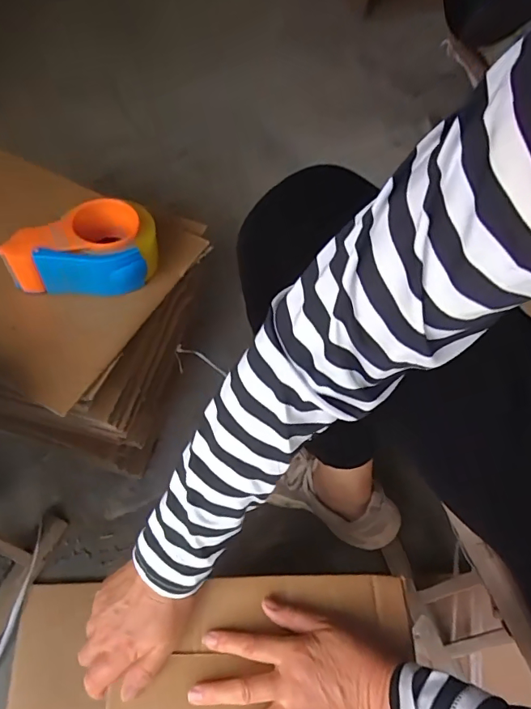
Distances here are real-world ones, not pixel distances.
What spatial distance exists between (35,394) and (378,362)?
1.333ft

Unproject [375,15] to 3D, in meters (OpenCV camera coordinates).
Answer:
(0.265, -0.826, 1.413)

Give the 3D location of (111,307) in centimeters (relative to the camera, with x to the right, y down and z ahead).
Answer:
(-19.1, -4.5, 57.0)

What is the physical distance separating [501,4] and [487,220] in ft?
2.75

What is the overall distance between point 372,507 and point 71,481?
45.7cm

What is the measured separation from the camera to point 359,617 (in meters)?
0.38

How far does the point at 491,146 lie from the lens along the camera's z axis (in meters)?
0.20

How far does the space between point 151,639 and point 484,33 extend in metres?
0.99

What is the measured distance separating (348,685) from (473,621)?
0.34 m

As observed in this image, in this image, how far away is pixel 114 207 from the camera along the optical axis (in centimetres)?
58.7

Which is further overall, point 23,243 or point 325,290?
point 23,243

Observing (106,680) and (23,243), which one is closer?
(106,680)

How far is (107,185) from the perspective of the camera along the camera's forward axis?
3.568 ft

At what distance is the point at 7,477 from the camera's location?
2.209ft

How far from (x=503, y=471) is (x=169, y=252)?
48.8 centimetres

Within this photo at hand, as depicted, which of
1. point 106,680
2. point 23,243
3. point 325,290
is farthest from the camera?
point 23,243

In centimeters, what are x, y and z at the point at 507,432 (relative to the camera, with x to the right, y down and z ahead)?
(28.4, 10.6, 57.7)

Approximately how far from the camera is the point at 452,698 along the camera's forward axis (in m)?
0.28

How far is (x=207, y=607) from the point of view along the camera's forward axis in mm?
382

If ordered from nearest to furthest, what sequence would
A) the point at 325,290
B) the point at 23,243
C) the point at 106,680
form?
1. the point at 325,290
2. the point at 106,680
3. the point at 23,243

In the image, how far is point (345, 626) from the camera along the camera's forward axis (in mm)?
377

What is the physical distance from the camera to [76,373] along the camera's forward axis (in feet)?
1.69
